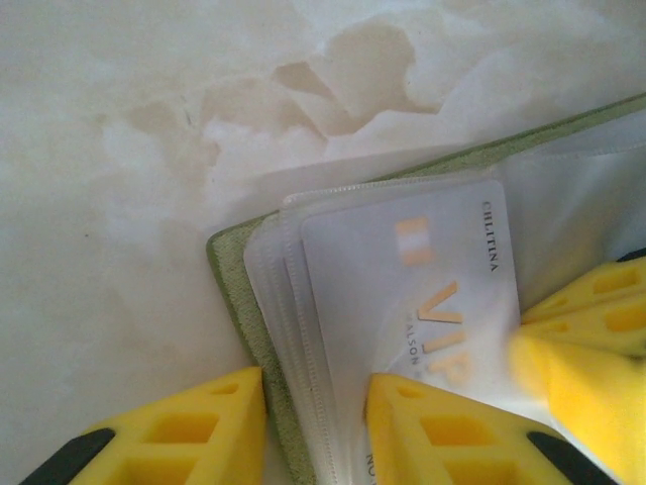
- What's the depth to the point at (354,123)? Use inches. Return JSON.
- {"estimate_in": 4.1}
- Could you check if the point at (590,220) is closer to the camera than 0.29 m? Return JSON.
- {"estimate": true}
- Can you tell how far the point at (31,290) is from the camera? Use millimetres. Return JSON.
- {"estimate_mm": 82}
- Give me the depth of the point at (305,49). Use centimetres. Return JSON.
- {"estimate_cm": 10.0}
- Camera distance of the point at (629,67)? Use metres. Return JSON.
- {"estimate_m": 0.133}
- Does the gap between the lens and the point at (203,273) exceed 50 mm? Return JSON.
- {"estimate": true}
